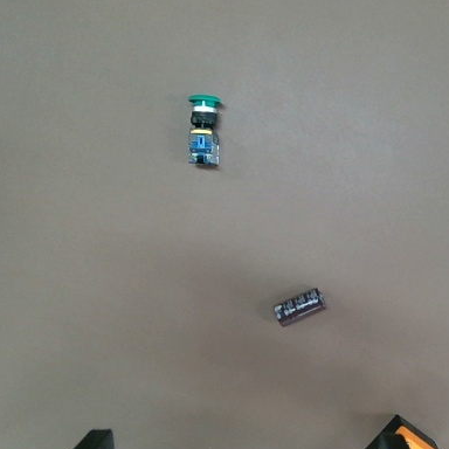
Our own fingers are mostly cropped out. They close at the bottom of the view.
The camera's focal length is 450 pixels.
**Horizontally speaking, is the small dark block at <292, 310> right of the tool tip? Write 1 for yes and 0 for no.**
1

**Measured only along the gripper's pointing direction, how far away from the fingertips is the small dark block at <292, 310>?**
approximately 15.9 inches

